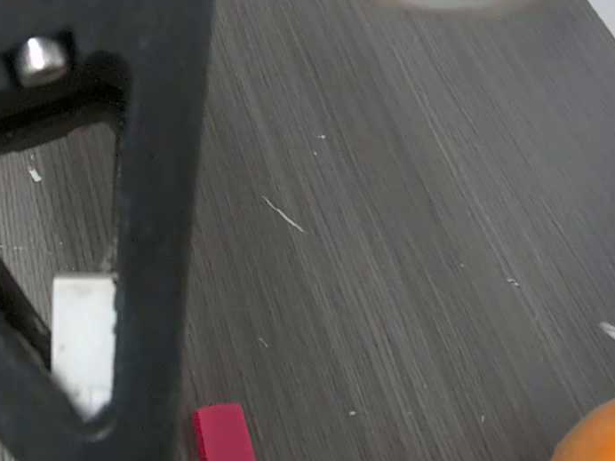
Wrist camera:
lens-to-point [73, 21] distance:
6.8 cm.
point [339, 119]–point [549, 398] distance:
15.3 cm.
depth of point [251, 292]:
26.3 cm.
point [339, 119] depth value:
34.1 cm.
